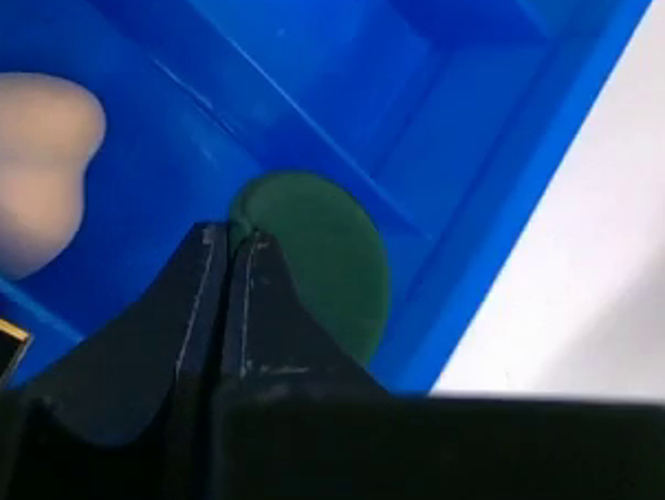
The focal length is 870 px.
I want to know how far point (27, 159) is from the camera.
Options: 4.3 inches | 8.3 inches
8.3 inches
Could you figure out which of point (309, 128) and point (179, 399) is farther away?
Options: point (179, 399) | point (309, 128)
point (309, 128)
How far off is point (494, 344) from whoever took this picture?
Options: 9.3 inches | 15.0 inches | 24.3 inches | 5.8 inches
15.0 inches
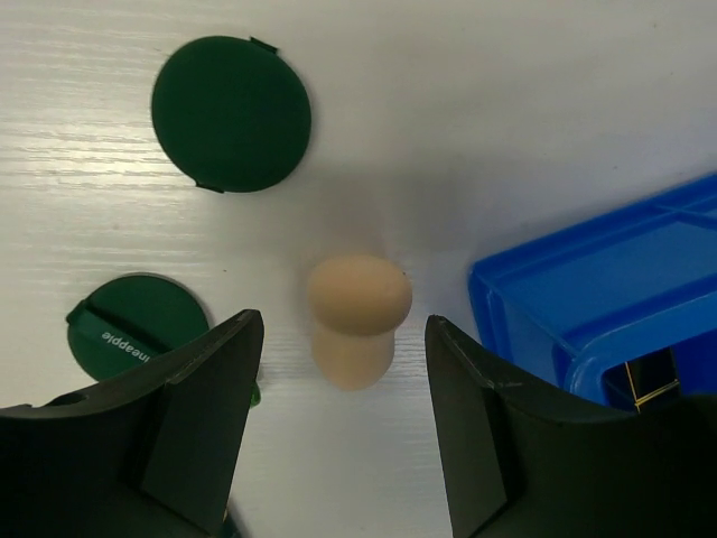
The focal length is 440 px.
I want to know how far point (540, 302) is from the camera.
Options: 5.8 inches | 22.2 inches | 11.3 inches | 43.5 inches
5.8 inches
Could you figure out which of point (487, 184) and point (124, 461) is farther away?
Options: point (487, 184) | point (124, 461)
point (487, 184)
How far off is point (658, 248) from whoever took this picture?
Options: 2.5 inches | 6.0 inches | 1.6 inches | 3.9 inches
6.0 inches
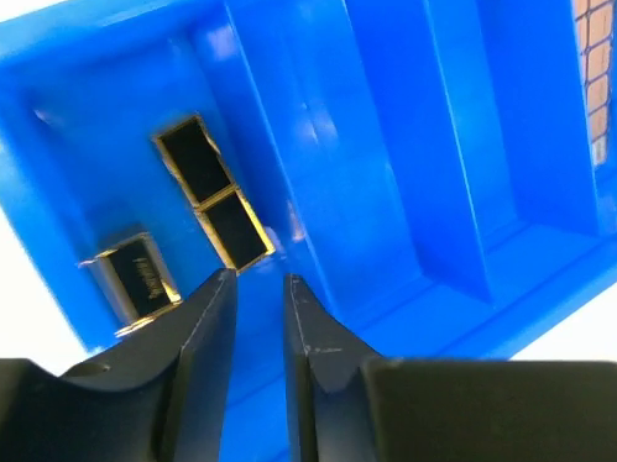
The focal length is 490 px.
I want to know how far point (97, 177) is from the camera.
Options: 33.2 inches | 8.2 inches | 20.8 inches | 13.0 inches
8.2 inches
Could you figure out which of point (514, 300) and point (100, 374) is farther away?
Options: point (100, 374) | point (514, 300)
point (514, 300)
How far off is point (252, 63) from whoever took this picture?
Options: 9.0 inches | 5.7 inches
9.0 inches
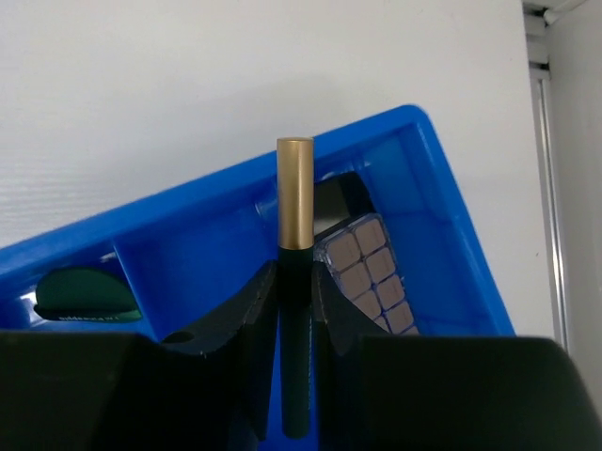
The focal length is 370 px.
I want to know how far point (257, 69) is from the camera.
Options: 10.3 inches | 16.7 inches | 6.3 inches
10.3 inches
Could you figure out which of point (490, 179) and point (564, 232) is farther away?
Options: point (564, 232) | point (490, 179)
point (564, 232)
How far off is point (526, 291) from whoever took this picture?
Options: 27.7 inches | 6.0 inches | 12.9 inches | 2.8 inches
12.9 inches
